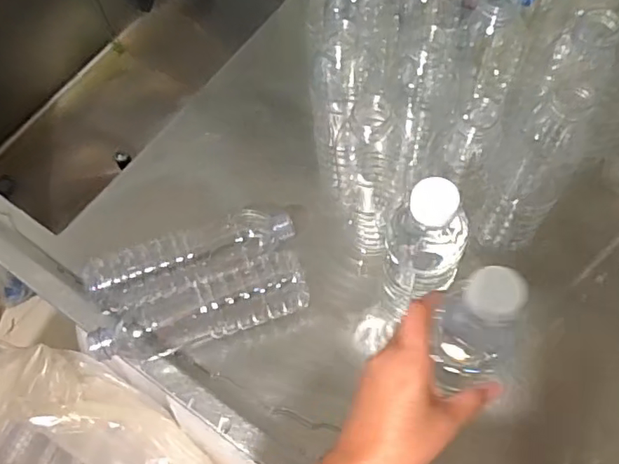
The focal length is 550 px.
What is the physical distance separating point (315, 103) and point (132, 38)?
2.699 ft

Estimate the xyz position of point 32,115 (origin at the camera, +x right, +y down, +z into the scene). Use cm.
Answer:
(-54.3, -22.1, 110.8)

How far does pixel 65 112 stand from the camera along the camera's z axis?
44.54 inches

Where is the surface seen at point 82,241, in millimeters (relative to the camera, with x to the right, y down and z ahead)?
(-252, 15, 612)

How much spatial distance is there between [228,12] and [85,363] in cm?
63.2

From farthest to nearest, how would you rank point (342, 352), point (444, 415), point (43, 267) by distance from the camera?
point (43, 267) > point (342, 352) > point (444, 415)

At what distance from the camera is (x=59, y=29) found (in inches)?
42.68

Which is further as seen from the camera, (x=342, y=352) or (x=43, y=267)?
(x=43, y=267)

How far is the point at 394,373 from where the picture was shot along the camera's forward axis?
1.156 feet

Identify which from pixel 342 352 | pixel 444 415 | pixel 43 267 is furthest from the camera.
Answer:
pixel 43 267

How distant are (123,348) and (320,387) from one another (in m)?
0.19

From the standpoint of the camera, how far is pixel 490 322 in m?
0.31

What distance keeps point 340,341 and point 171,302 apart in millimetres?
172

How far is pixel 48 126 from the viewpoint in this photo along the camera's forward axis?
1.12m

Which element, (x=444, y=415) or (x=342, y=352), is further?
(x=342, y=352)

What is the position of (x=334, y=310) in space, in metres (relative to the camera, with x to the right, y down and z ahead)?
(0.025, 0.083, 0.549)

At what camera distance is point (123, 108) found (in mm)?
1187

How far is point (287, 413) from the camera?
0.51 metres

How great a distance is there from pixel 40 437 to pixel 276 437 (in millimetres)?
813

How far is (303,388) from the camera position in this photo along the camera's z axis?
1.685 ft

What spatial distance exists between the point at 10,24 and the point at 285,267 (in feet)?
2.54

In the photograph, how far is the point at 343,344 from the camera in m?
0.53
